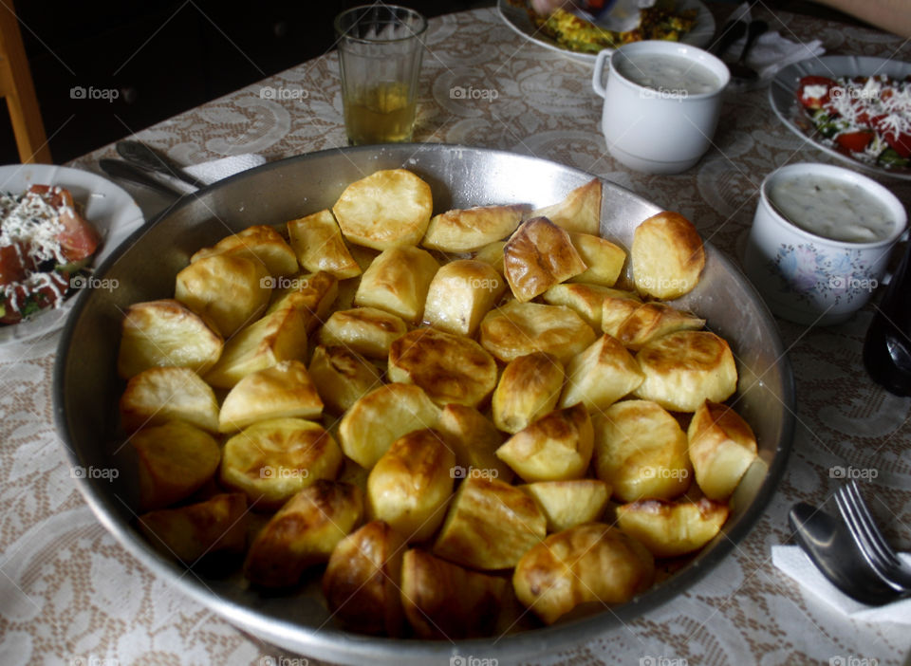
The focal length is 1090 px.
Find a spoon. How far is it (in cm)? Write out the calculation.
Pixel: (837, 555)
Opposite edges: (792, 507), (883, 603)
Apparent size = sqrt((883 - 792)^2 + (603 - 507)^2) = 132 px
Physical size: about 6.7 cm
Distance from the camera = focal length * physical size / apparent size = 1090 * 6.7 / 132 = 55.3 cm
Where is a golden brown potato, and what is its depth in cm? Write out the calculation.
Pixel: (583, 570)
Opposite edges: (512, 585), (651, 555)
Apparent size = sqrt((651 - 512)^2 + (585 - 555)^2) = 142 px
Physical size: about 6.6 cm
Distance from the camera = focal length * physical size / apparent size = 1090 * 6.6 / 142 = 50.7 cm
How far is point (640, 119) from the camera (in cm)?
75.7
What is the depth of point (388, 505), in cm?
52.4
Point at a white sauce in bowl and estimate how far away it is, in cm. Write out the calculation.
Pixel: (831, 209)
Opposite edges: (769, 189), (894, 228)
Apparent size = sqrt((894 - 769)^2 + (228 - 189)^2) = 131 px
Physical size: about 8.1 cm
Distance from the camera = focal length * physical size / apparent size = 1090 * 8.1 / 131 = 67.4 cm
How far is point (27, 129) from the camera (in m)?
0.912
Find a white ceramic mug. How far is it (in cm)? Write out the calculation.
Pixel: (658, 110)
Opposite edges: (620, 47), (692, 165)
Apparent size = sqrt((692 - 620)^2 + (165 - 47)^2) = 138 px
Physical size: about 9.7 cm
Distance from the camera = focal length * physical size / apparent size = 1090 * 9.7 / 138 = 76.6 cm
